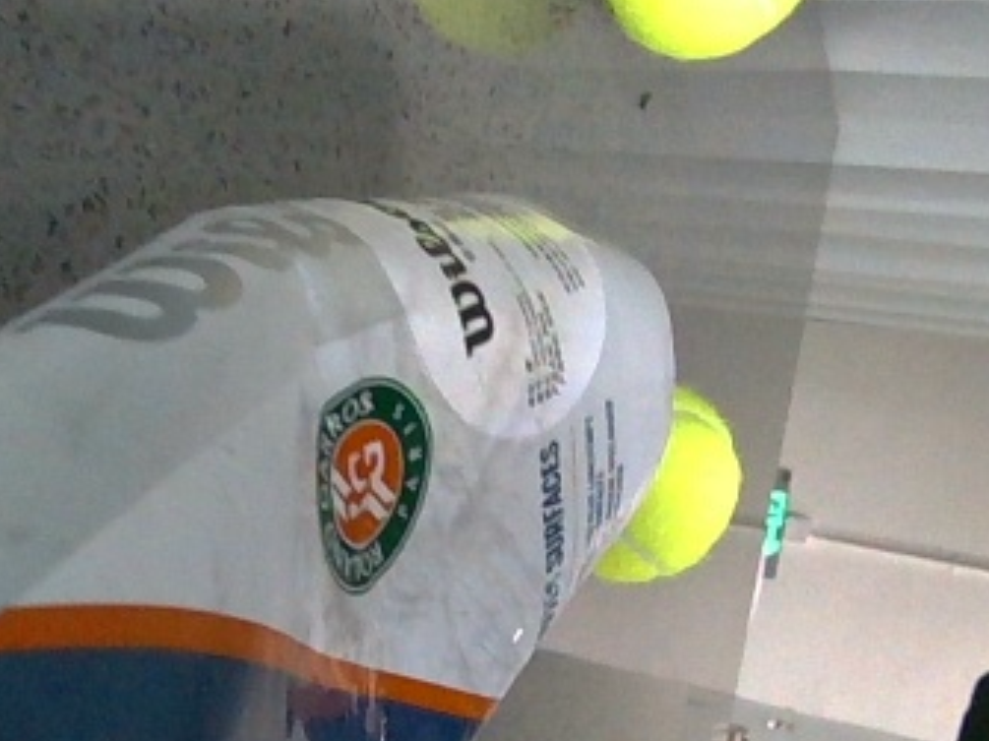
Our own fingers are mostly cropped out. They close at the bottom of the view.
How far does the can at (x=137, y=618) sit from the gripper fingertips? 2.9 cm
